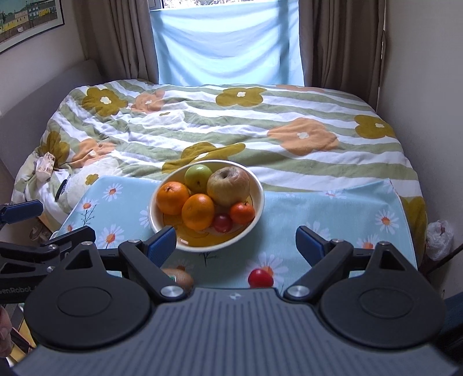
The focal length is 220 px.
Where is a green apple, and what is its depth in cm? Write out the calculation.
Location: (196, 175)
Endpoints: (192, 192), (201, 164)
Apparent size = sqrt((201 - 192)^2 + (192 - 164)^2) = 29 px
Actual size: about 5.4 cm
Distance from the camera = focal length * actual size / apparent size = 220 * 5.4 / 29 = 41.0 cm
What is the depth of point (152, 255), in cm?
9.7
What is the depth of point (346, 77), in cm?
120.5
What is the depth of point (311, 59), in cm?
122.9
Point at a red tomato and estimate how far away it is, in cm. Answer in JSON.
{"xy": [259, 278], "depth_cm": 26.7}
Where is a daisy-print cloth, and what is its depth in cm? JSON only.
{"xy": [367, 214], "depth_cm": 34.2}
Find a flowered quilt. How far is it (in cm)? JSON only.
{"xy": [301, 138], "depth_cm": 82.7}
